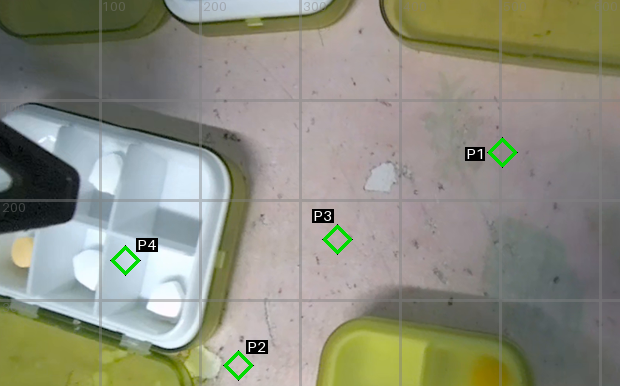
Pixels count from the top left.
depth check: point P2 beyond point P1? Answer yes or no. Yes.
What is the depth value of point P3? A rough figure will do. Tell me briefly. Estimated at 186 millimeters.
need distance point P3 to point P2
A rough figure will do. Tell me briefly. Straight line: 58 millimeters.
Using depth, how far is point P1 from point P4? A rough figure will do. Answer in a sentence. They're about 148 millimeters apart.
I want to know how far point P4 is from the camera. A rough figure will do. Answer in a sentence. Point P4 sits about 216 millimeters away.
